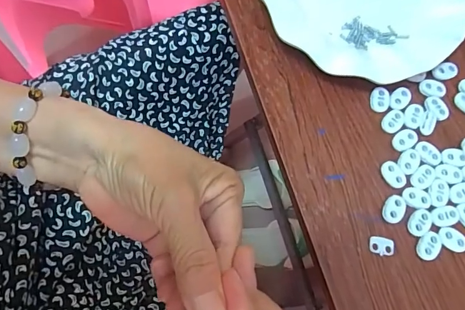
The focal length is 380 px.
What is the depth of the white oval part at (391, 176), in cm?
31.0
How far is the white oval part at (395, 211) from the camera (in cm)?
30.2
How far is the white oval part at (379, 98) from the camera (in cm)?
32.9
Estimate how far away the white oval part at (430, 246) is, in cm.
29.5
